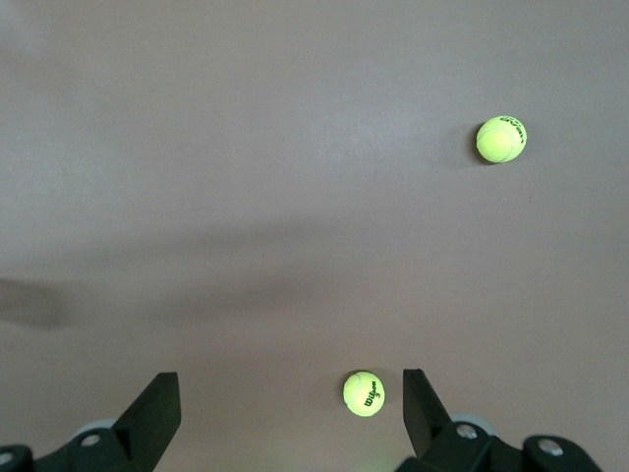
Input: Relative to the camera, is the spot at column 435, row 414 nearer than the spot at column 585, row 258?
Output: yep
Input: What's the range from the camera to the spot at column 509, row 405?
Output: 667 mm
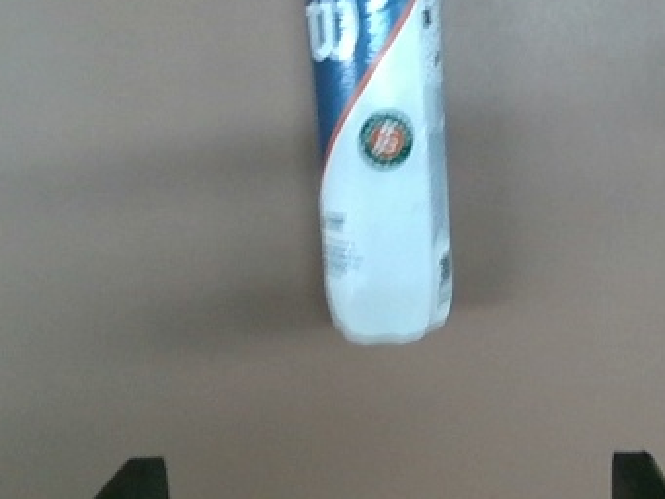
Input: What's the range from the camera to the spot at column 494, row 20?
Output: 442 mm
